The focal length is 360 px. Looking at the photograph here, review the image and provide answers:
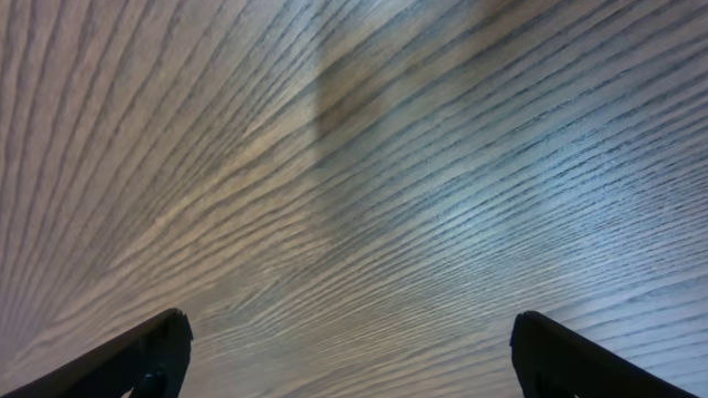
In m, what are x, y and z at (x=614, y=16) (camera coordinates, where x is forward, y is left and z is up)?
(0.110, -0.080, 0.056)

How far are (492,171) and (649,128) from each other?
0.175 ft

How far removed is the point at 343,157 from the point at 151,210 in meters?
0.128

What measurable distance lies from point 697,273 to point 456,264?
9.9 cm

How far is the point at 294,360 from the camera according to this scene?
27.5 cm

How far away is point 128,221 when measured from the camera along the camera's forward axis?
8.71 inches

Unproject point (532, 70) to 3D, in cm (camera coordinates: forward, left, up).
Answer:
(12.4, -6.1, 4.4)

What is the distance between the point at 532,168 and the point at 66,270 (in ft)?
1.075

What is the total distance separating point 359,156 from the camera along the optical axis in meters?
0.158

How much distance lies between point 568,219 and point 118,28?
0.673 feet

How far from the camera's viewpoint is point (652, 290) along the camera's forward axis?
0.543 ft

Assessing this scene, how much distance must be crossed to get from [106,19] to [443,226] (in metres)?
0.170

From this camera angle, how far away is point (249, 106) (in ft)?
0.511

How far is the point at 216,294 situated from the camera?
9.71 inches

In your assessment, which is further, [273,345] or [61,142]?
[273,345]

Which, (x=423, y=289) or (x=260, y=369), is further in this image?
(x=260, y=369)

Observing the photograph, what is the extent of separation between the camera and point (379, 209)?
0.173 metres

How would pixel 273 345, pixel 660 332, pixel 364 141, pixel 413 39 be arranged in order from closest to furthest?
1. pixel 413 39
2. pixel 364 141
3. pixel 660 332
4. pixel 273 345

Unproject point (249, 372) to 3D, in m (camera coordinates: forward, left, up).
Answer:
(0.305, 0.089, -0.148)

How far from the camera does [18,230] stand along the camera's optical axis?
0.837ft

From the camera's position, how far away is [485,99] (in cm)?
13.3

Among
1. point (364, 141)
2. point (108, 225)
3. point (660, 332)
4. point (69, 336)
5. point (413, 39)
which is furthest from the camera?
point (69, 336)

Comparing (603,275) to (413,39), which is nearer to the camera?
(413,39)
